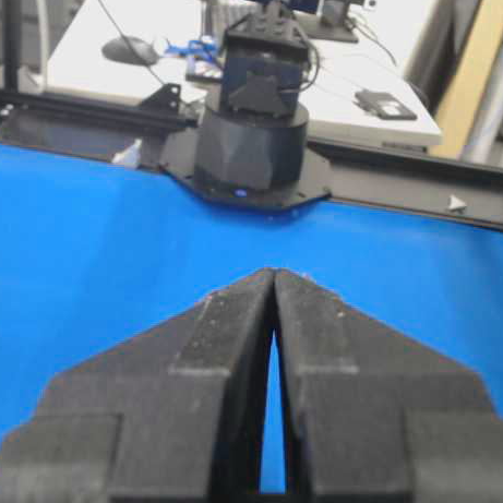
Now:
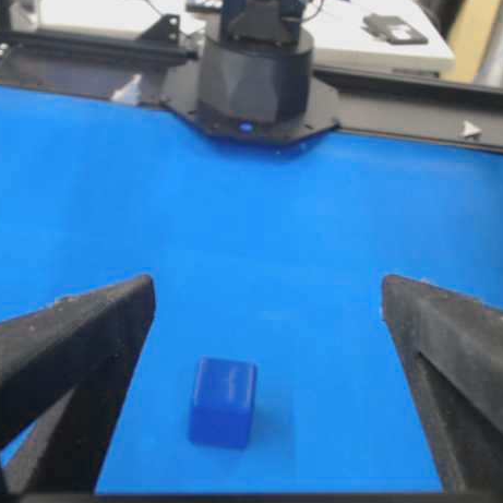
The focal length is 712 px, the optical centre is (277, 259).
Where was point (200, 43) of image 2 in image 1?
[199, 111]
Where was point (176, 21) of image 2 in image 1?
[177, 90]
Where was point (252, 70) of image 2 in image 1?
[249, 139]
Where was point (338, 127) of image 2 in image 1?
[330, 196]
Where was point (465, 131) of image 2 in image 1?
[451, 205]
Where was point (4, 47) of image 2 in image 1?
[11, 108]
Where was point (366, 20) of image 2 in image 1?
[357, 95]
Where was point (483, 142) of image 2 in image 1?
[468, 216]
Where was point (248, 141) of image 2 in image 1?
[242, 206]
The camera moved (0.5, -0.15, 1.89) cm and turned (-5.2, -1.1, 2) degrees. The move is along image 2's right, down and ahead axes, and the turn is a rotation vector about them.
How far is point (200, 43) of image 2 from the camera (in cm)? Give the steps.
Match in image 1: (199, 111)
Lens distortion: small
Without the rotation = (199, 111) rotated by (5.2, 1.1, -2) degrees = (205, 45)
Parallax in x = 205 - 200 = 5 px, too small to triangulate
Depth ~ 87.7 cm
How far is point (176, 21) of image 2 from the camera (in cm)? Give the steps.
Match in image 1: (177, 90)
Lens distortion: small
Without the rotation = (177, 90) rotated by (5.2, 1.1, -2) degrees = (181, 24)
Parallax in x = 181 - 176 = 5 px, too small to triangulate
Depth ~ 87.9 cm
